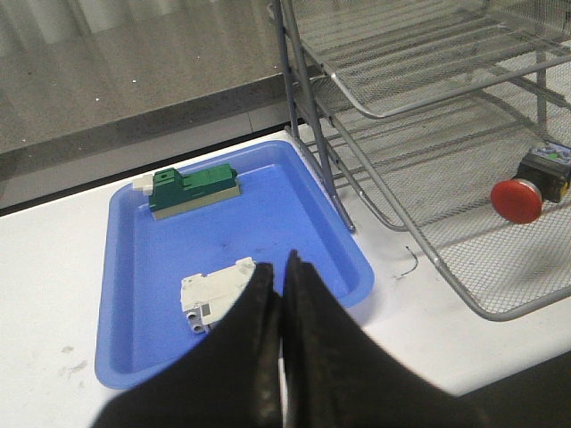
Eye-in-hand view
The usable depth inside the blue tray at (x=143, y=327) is 0.03 metres.
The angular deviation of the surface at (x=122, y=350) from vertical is 24 degrees.
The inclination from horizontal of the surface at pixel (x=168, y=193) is 85 degrees.
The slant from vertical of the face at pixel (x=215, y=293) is 89 degrees.
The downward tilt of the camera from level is 39 degrees.
